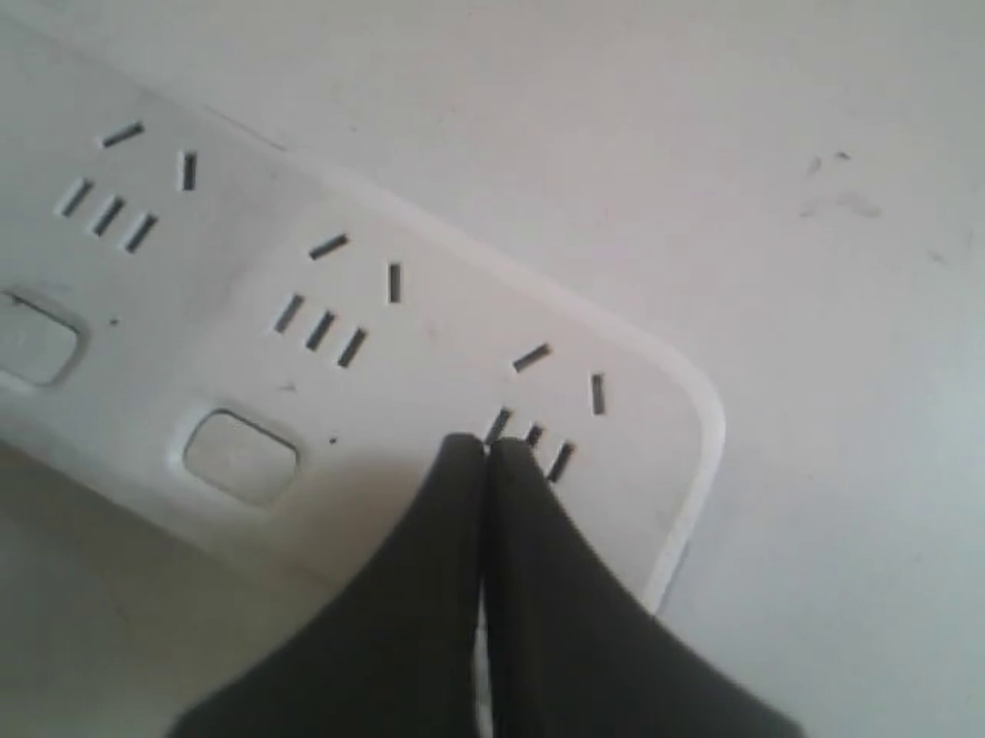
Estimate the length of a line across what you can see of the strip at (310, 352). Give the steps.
Physical span: about 7.2 cm
Endpoints: (216, 555), (384, 194)
Span in the image = sqrt((384 - 216)^2 + (555 - 194)^2) = 398 px
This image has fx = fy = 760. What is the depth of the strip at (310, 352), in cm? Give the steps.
Distance = focal length * physical span / span in the image = 760 * 7.2 / 398 = 13.7 cm
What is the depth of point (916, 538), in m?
0.144
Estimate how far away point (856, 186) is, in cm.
16.1
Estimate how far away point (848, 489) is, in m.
0.146
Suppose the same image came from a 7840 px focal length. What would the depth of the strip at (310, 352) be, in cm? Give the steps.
Distance = focal length * physical span / span in the image = 7840 * 7.2 / 398 = 141.8 cm
